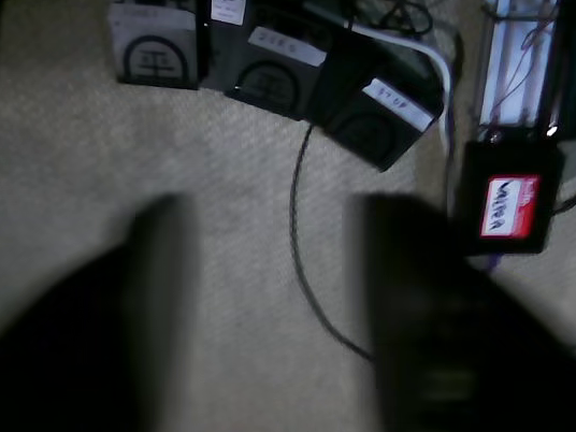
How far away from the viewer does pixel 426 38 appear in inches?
24.80

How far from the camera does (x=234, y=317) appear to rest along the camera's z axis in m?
0.823

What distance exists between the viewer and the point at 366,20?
0.630 metres

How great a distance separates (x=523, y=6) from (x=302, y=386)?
580 millimetres

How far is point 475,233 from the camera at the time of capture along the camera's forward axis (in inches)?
25.70

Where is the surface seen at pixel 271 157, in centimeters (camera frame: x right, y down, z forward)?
(-2.0, -6.9, 70.9)

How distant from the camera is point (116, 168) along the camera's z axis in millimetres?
739

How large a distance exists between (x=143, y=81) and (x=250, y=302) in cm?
32.5

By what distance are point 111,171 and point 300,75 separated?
0.892 feet

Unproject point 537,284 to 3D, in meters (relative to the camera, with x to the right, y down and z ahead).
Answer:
(0.332, 0.091, 0.772)

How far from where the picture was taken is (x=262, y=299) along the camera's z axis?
0.805 meters

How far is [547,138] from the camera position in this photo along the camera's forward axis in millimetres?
600

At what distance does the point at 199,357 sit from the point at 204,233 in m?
0.211

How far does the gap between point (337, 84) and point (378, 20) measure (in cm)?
7.6

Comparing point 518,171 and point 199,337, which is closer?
point 518,171

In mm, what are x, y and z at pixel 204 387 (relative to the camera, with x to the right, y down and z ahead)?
(-129, 266, 884)

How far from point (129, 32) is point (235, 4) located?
11.8 cm

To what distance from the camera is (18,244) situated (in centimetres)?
80.5

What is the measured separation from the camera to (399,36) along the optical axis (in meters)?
0.626
